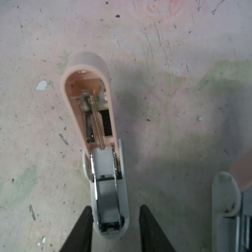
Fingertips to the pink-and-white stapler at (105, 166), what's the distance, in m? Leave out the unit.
0.029
